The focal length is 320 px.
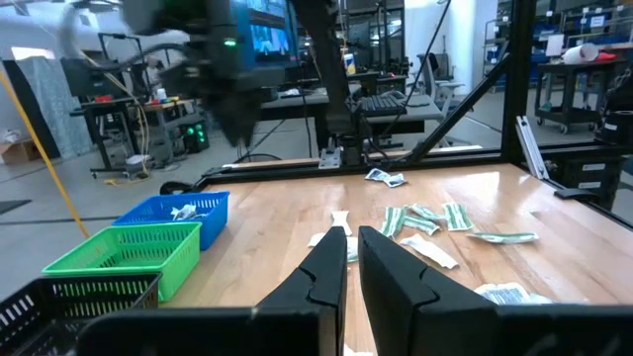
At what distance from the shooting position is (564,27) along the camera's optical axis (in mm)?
3414

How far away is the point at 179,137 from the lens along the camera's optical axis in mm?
3768

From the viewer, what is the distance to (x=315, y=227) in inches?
20.64

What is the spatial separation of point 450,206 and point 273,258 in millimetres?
307

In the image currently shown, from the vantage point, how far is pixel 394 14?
287.9 centimetres

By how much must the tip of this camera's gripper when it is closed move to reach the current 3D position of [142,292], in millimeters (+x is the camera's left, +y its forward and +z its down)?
(201, 234, 101)

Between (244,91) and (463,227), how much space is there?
1.191ft

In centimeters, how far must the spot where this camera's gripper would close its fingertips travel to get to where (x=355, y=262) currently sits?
32.4

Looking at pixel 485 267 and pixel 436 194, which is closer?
pixel 485 267

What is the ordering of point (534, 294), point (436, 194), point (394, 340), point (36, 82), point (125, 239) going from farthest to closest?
point (36, 82) → point (436, 194) → point (125, 239) → point (534, 294) → point (394, 340)

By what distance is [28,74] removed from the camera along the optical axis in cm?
344.6

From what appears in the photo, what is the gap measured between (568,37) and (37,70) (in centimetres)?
579.8

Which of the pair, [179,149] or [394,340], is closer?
[394,340]

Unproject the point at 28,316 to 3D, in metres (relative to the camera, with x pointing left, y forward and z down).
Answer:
(0.311, 0.340, 0.145)

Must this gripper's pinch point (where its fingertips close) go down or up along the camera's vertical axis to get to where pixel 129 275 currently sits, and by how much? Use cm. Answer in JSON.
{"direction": "down", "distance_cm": 8.2}

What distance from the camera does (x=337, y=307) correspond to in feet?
0.20

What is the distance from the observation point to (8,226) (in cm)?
249.7

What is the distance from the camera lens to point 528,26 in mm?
616

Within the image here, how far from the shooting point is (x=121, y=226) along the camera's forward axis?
1.528ft

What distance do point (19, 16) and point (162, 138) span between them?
2.07 metres

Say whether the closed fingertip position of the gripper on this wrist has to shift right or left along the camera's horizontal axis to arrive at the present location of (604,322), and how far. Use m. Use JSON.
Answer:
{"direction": "right", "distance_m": 0.020}

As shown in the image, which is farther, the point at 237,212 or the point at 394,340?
the point at 237,212

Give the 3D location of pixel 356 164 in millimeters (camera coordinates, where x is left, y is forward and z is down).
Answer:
(-90, 776, -40)

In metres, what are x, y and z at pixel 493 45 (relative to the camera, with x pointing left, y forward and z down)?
(-1.980, 3.615, -1.543)

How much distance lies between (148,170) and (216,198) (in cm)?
333.7

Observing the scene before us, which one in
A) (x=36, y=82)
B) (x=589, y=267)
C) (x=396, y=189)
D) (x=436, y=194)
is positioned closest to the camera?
(x=589, y=267)

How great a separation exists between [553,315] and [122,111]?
4.07 metres
